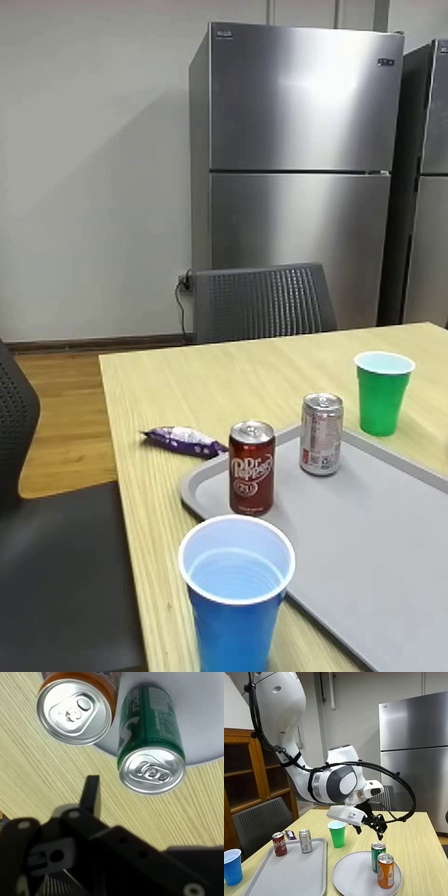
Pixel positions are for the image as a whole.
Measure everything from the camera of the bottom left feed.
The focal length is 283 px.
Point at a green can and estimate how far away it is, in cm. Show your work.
Position in the image: (151, 725)
Opposite edges: (119, 740), (180, 738)
Size in the image = sqrt((180 - 119)**2 + (740 - 738)**2) = 61 px
Real size ~ 5.1 cm
Distance = focal length * real size / size in the image = 283 * 5.1 / 61 = 23.7 cm
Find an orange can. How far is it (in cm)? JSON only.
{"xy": [84, 690], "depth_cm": 19.0}
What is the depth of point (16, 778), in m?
0.384
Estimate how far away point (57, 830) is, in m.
0.109
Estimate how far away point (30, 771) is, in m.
0.375
